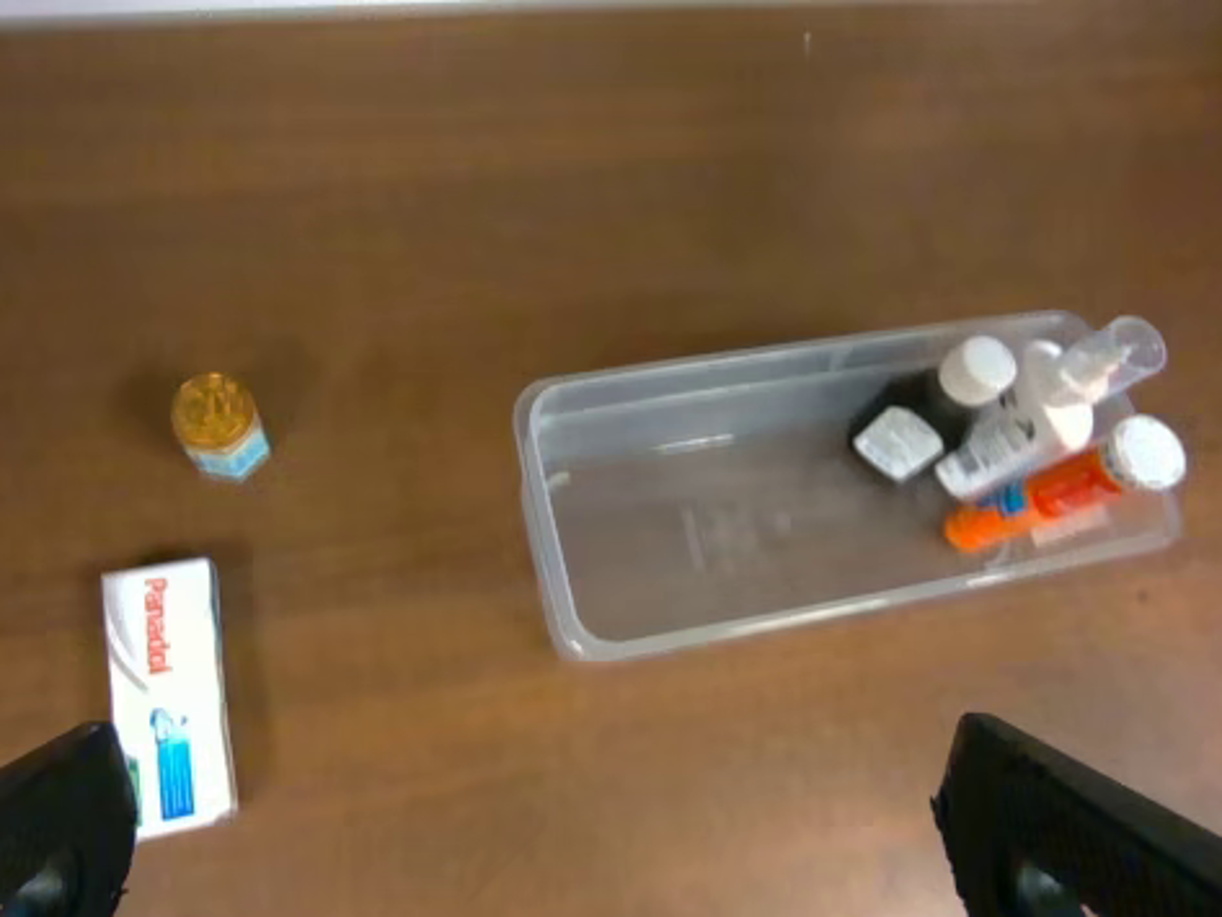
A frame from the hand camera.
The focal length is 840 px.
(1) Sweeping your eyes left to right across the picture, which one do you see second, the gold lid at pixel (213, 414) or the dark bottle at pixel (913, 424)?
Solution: the dark bottle
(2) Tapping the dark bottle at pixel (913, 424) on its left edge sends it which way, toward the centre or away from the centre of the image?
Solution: away from the centre
